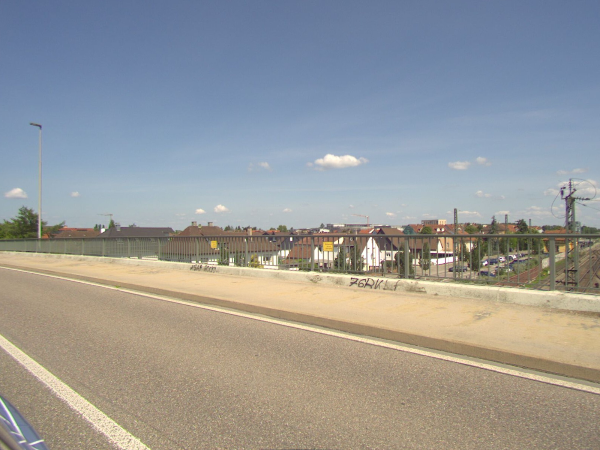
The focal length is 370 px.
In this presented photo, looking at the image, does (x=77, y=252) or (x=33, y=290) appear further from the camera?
(x=77, y=252)

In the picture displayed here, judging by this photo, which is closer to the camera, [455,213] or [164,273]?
[164,273]

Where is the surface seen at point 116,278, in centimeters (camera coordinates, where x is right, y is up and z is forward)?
(-541, -154, 1109)

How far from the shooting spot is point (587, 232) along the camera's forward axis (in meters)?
5.64

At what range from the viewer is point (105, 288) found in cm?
1007

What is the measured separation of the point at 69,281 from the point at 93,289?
2.72 m

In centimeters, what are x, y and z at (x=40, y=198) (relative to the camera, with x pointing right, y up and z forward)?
(-1702, 170, 2467)

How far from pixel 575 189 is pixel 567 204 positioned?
0.93 m

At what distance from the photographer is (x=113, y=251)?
657 inches

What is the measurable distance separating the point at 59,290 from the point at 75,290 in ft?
1.25

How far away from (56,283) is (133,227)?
63868 mm

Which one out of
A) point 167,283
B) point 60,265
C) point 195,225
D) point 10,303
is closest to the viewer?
point 10,303

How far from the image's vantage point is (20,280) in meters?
12.6

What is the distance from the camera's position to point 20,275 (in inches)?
563

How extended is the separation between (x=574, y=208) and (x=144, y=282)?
2141 cm

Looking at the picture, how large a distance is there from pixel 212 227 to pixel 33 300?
53.0 m

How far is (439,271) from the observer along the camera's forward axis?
7185mm

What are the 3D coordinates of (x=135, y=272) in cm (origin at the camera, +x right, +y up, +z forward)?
(-548, -155, 1252)

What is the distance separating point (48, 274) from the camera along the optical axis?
14.2 metres

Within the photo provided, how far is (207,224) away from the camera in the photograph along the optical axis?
60465 millimetres

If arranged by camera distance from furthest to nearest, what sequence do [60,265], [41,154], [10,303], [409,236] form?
[41,154]
[60,265]
[10,303]
[409,236]

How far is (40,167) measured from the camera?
24.7 meters

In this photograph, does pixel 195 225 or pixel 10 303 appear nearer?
pixel 10 303
